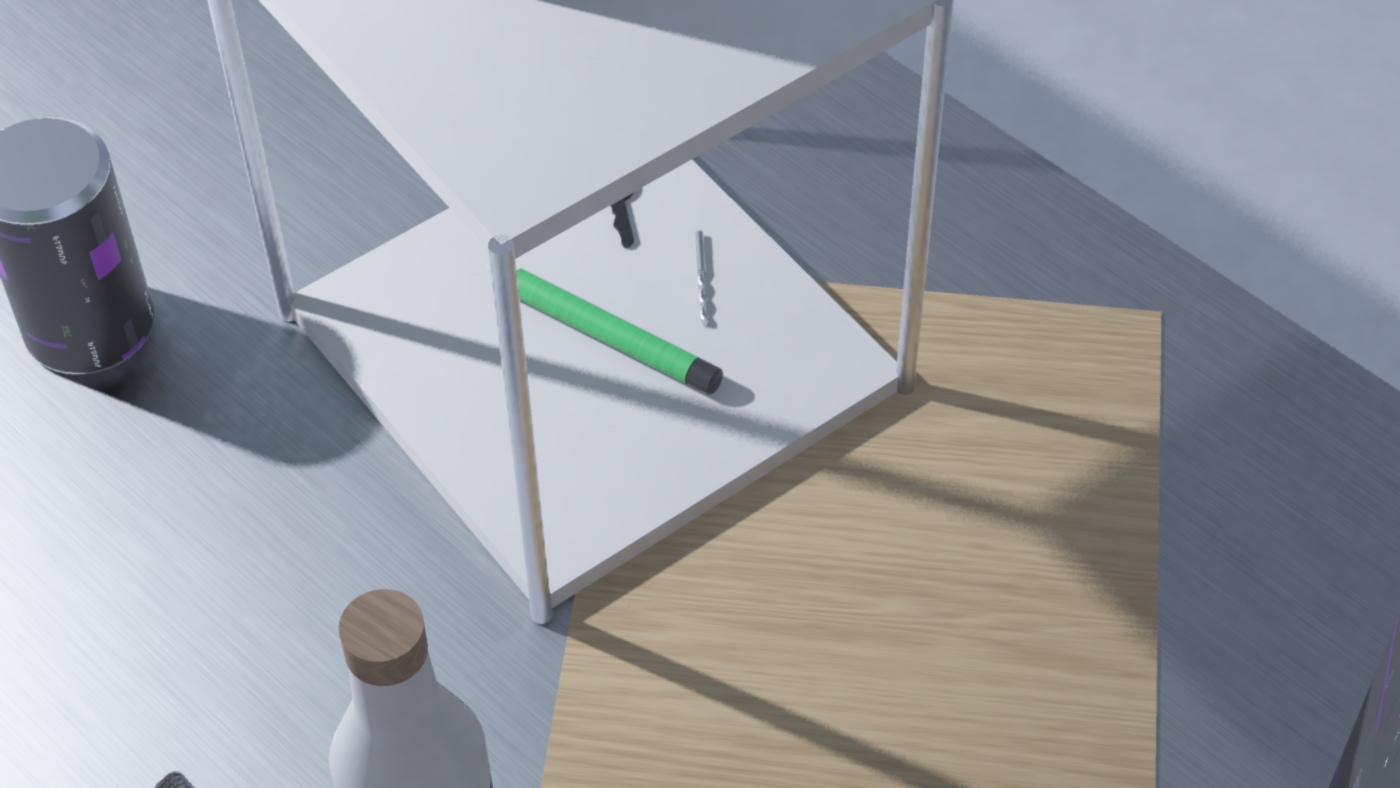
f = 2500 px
Where along the depth axis is the marker @ (618, 333), counting from the camera? I need it in metres. Round it.

It's 1.2 m away.

What depth would a depth sensor at the camera report for the can @ (69, 249)? I need it in metres. Round it.

Close to 1.2 m.

the camera and point (729, 471) less than 3 m apart? Yes or no?

Yes.

How far is point (665, 185) away from the marker @ (618, 333)? I need it in metres. Round it.

Looks like 0.1 m.

What's the range from the camera to point (699, 423)? I need it in metres. Round it.

Roughly 1.2 m from the viewpoint.

How far is point (745, 234) from me, looking through this camera? I need it in metres. Round it.

1.3 m or so.

Quick one: depth of point (99, 344)? I need it in metres. Round it.

The depth is 1.2 m.

What is the distance between the camera and point (546, 613)? I need it in metres. Round it.

Depth: 1.1 m.

